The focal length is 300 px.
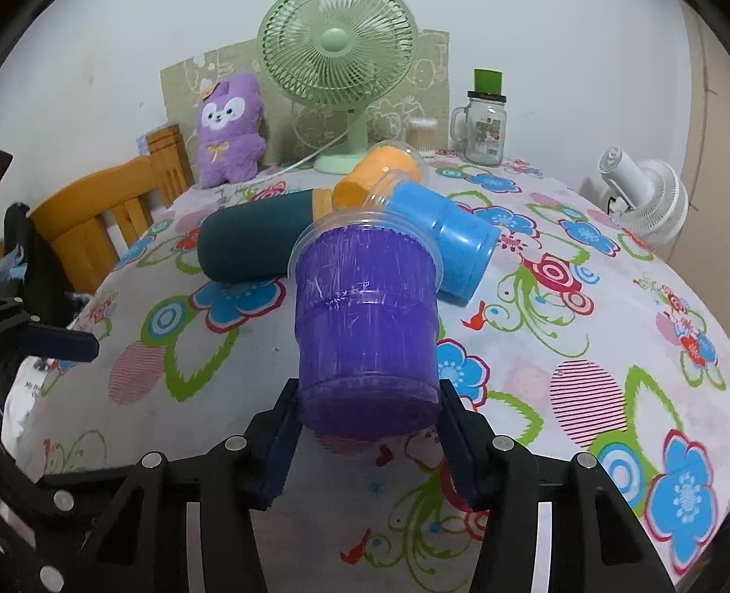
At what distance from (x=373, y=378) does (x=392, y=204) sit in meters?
0.118

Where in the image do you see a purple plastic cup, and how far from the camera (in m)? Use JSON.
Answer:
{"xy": [366, 319], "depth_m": 0.100}

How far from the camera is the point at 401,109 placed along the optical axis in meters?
0.530

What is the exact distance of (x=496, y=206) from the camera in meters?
0.324

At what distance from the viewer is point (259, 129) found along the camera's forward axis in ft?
1.689

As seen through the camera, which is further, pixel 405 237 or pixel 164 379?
pixel 164 379

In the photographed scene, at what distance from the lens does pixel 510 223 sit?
0.290 meters

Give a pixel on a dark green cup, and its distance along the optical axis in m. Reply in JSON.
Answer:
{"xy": [256, 242], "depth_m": 0.201}

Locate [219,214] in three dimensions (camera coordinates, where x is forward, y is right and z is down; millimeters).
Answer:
(214, -119, -68)

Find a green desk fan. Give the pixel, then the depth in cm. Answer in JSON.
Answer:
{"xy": [338, 65], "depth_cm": 29.9}

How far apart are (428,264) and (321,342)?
6.0 cm

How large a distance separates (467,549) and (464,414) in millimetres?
63

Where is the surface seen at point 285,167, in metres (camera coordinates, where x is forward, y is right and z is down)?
(0.520, -0.154, -0.251)

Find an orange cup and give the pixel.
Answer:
(376, 175)

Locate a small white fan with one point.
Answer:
(644,199)

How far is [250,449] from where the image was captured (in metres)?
0.073

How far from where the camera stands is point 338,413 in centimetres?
9.3

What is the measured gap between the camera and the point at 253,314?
199 mm

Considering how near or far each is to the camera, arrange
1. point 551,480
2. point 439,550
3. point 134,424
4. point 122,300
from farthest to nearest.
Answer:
point 122,300
point 134,424
point 439,550
point 551,480

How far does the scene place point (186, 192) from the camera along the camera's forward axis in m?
0.489

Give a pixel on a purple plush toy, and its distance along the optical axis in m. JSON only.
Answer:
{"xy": [230, 127], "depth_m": 0.422}

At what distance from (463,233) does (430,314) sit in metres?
0.078
